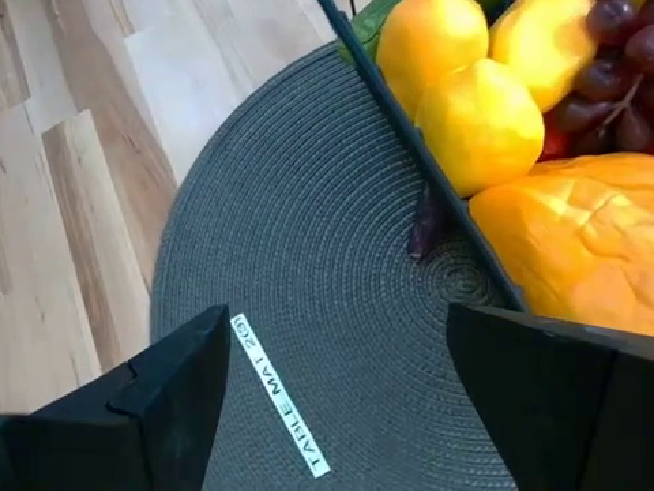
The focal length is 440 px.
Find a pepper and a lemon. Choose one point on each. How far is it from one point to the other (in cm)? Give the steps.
Pepper: at (611, 270), depth ≈ 14.4 cm
Lemon: at (477, 116), depth ≈ 17.5 cm
Offset across the image ≈ 6.7 cm
Depth offset = 17.5 - 14.4 = 3.1 cm
Distance = √(offset across the image² + depth offset²) = √(6.7² + 3.1²) = 7.4 cm
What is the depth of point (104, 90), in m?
0.343
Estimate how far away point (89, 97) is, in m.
0.345
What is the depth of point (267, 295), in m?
0.266
